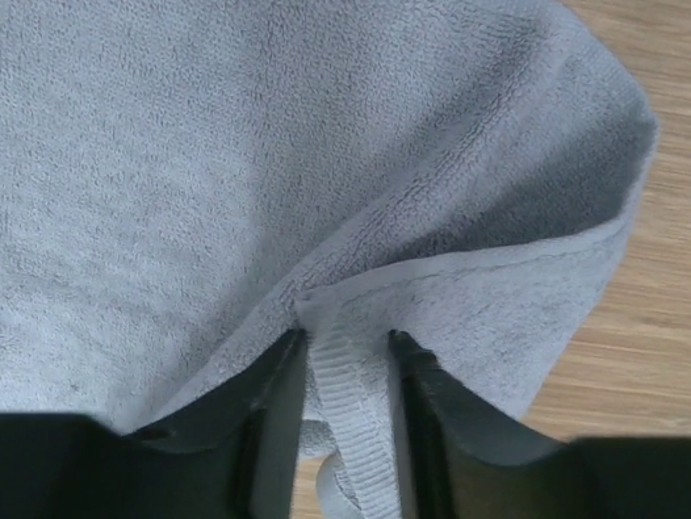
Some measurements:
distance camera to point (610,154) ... 14 centimeters.
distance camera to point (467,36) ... 14 centimeters.
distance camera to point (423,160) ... 15 centimeters.
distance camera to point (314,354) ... 15 centimeters.
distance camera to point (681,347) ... 20 centimeters.
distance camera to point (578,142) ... 15 centimeters.
